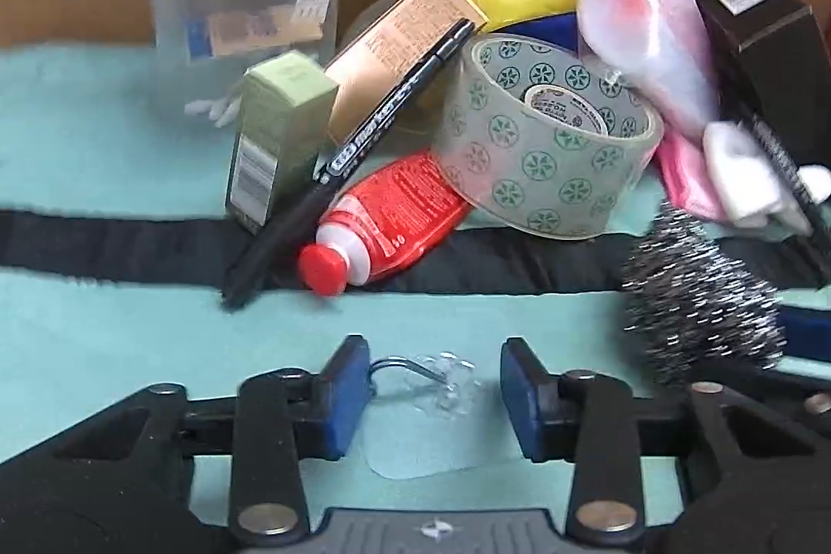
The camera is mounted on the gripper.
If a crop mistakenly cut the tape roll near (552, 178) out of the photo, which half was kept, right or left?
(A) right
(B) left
B
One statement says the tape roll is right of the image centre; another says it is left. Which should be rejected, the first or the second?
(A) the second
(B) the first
A
